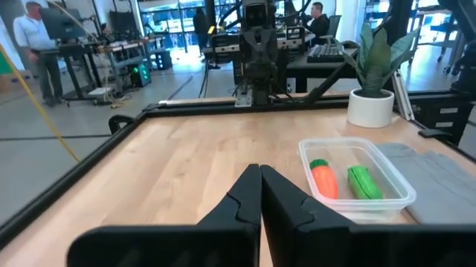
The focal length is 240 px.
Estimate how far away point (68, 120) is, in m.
3.415
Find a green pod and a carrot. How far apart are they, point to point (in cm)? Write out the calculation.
Green pod: pixel (364, 188), depth ≈ 33.5 cm
Carrot: pixel (323, 173), depth ≈ 35.4 cm
Difference in the image plane ≈ 5.5 cm
Depth difference = 35.4 - 33.5 = 1.9 cm
Straight-line distance = sqrt(difference in the image plane^2 + depth difference^2) = sqrt(5.5^2 + 1.9^2) = 5.8 cm
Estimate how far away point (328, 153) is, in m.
0.439
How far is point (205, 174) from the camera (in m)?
0.452
